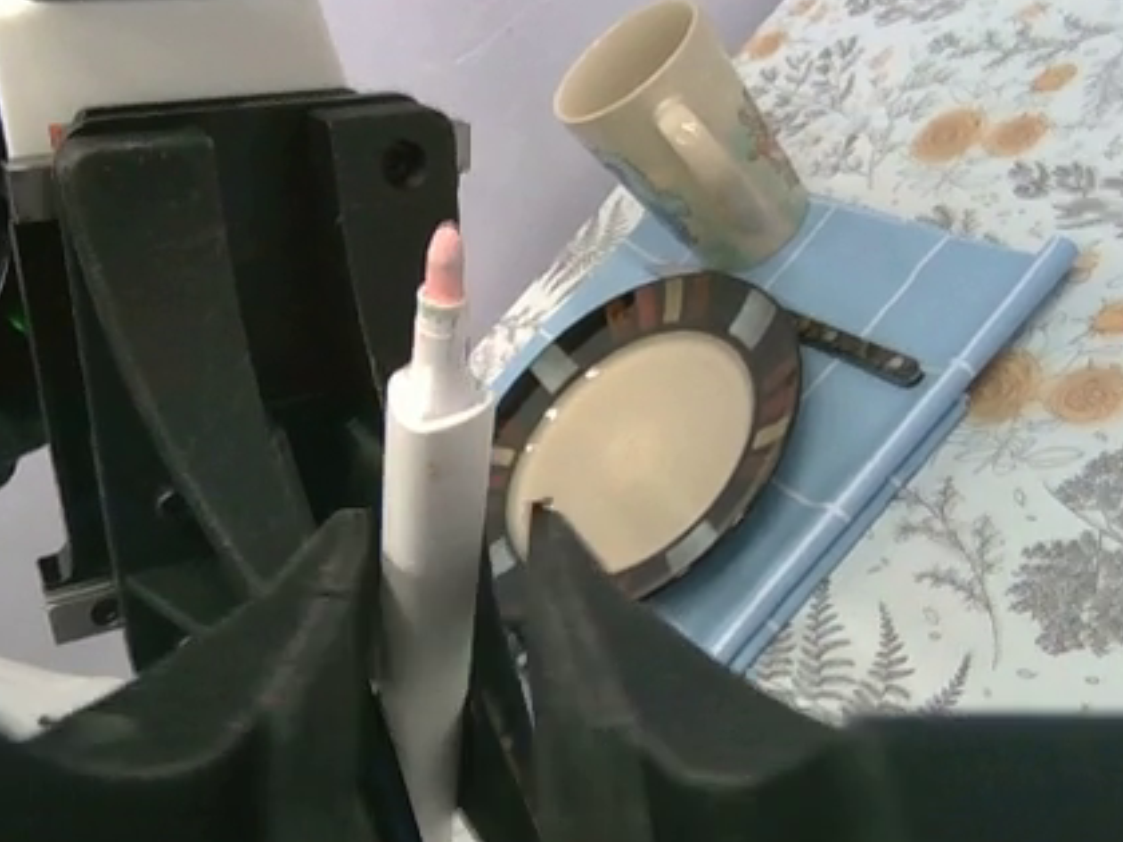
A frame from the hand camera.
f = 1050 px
Question: Hey, how wide's the white-pink pen?
Answer: 12 mm.

Question: I want to know how far the white-pink pen at (437, 402) is from the small pink cap at (442, 284).
Answer: 13 mm.

